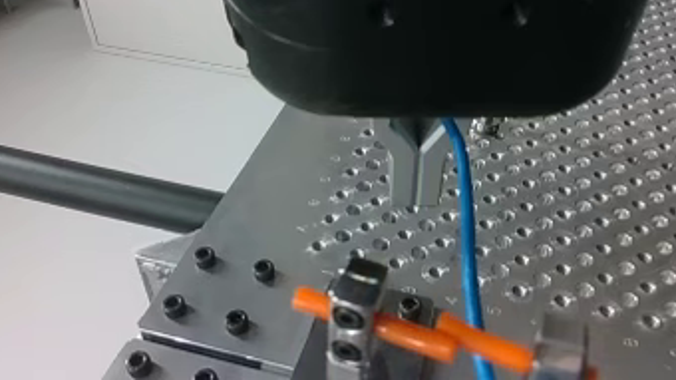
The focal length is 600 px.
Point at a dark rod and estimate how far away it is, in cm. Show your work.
Pixel: (146, 201)
Opposite edges: (72, 208), (82, 163)
Apparent size = sqrt((82 - 72)**2 + (208 - 163)**2) = 46 px
True size ~ 2.9 cm
Distance from the camera = focal length * true size / apparent size = 600 * 2.9 / 46 = 37.8 cm
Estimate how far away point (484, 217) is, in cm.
32.8
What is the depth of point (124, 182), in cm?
38.2
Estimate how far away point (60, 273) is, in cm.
120.6
